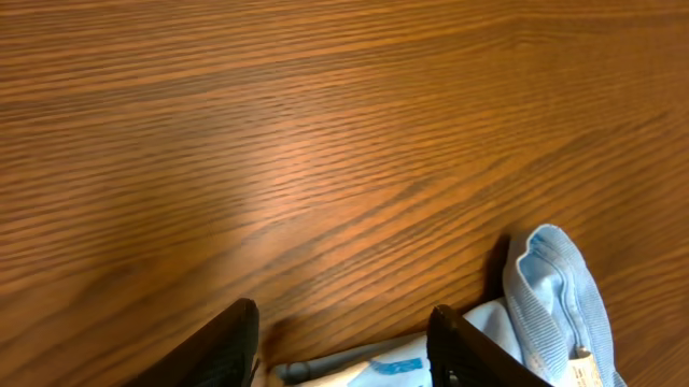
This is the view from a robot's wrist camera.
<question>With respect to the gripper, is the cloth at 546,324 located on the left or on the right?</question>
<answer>Right</answer>
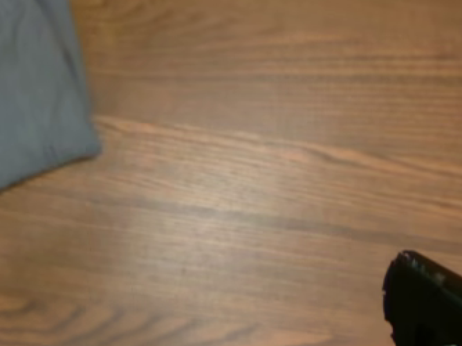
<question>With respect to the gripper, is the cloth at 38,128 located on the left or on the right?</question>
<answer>Left</answer>
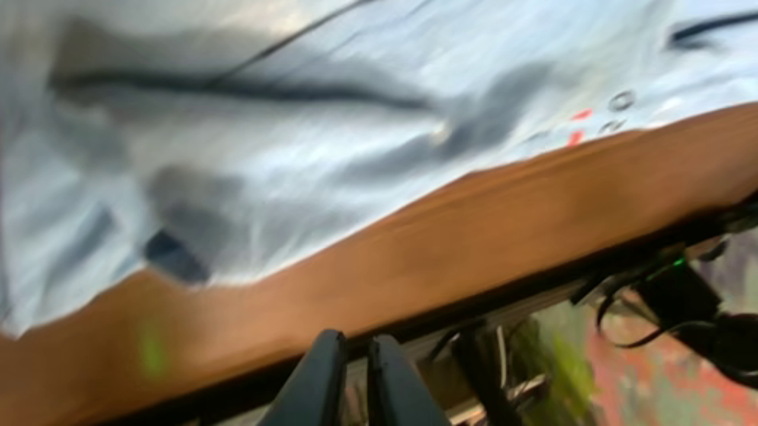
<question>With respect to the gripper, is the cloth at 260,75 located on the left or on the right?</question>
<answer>Left</answer>
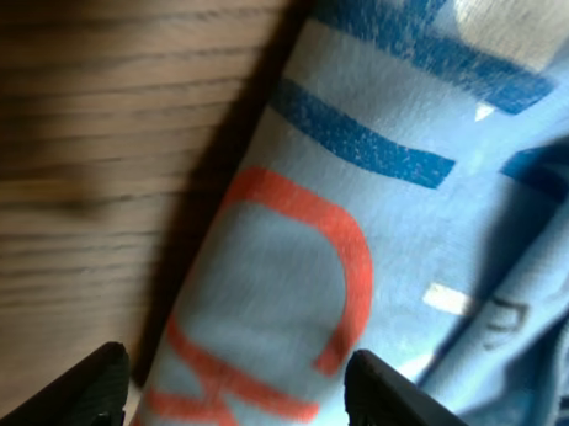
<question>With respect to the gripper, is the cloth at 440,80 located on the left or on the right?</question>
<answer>Right</answer>
